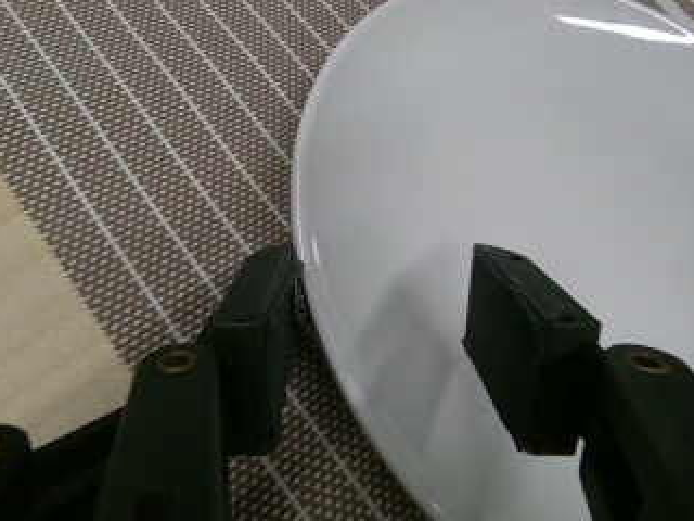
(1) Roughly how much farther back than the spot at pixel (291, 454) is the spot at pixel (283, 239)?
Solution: 0.8 in behind.
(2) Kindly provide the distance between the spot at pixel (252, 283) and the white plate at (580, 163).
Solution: Approximately 4.9 in.
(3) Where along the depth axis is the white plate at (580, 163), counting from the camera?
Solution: It's 6.2 in away.
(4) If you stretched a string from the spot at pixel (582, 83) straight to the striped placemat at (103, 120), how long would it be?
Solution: 6.3 in
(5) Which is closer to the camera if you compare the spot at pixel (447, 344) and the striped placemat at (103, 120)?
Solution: It's the spot at pixel (447, 344).
